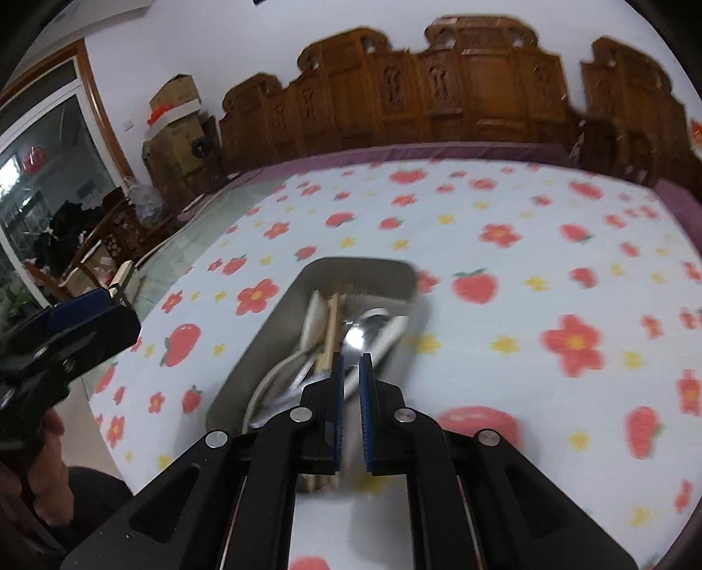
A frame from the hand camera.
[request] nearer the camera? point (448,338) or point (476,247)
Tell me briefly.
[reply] point (448,338)
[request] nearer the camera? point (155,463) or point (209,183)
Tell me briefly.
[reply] point (155,463)
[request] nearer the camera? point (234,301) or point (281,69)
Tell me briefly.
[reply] point (234,301)
